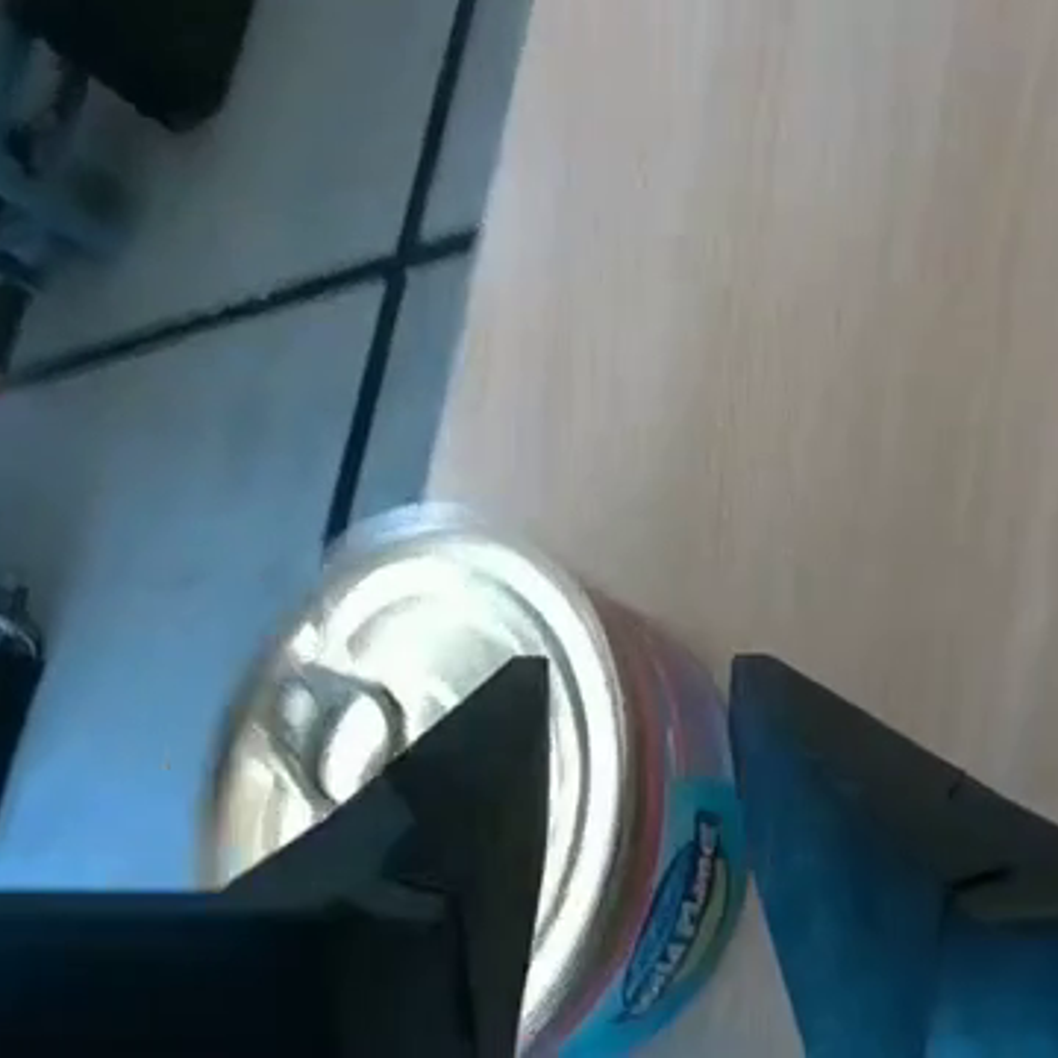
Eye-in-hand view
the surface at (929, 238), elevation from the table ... 0.0 inches
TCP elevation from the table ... 2.0 inches
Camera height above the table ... 5.6 inches
